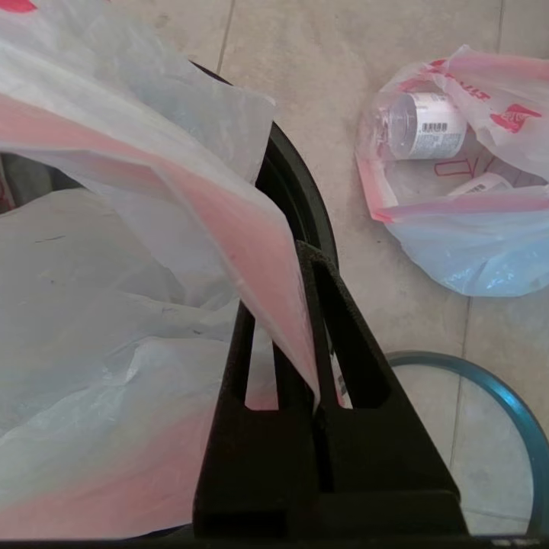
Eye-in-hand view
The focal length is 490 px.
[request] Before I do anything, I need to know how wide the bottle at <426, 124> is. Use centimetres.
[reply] Approximately 7.4 cm.
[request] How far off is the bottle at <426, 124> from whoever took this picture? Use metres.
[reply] About 0.452 m.
